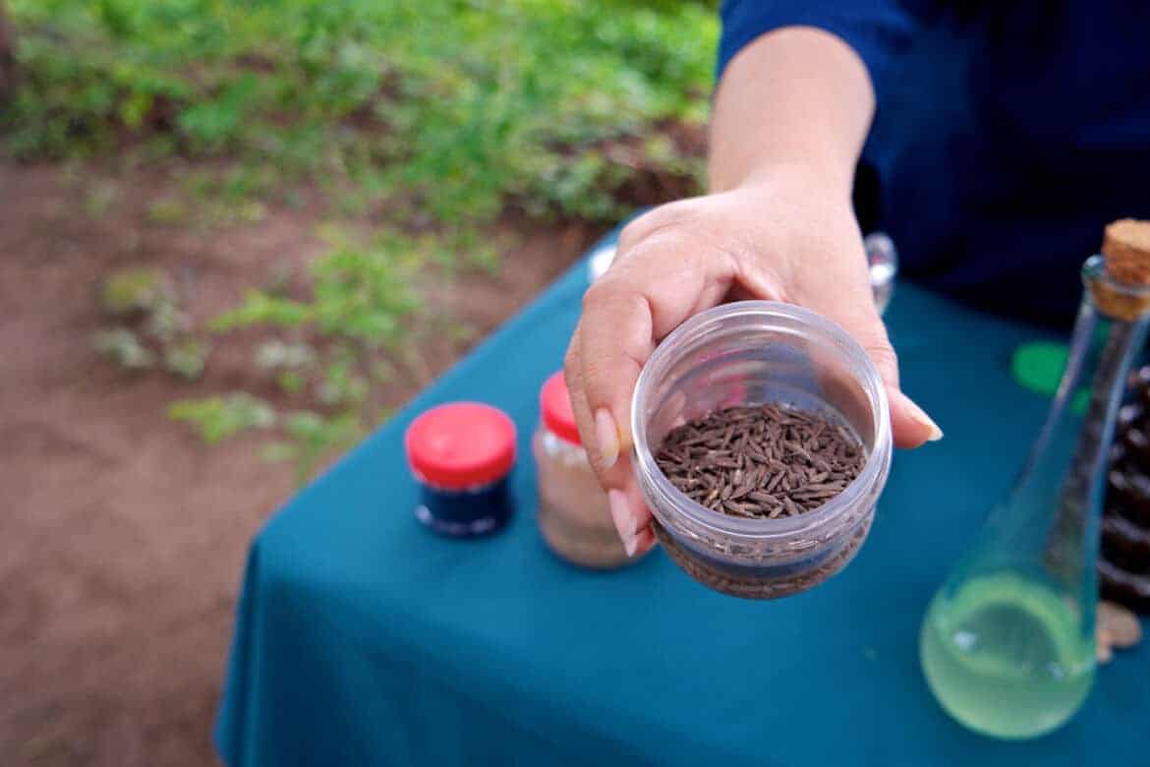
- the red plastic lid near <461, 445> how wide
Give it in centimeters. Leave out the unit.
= 3.9
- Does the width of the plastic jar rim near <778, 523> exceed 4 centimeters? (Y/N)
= Y.
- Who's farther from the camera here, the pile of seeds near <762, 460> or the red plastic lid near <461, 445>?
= red plastic lid
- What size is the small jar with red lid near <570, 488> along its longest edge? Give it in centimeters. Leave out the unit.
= 6.6
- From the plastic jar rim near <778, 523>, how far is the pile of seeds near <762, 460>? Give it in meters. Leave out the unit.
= 0.044
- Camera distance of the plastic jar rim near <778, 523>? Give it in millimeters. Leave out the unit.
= 346
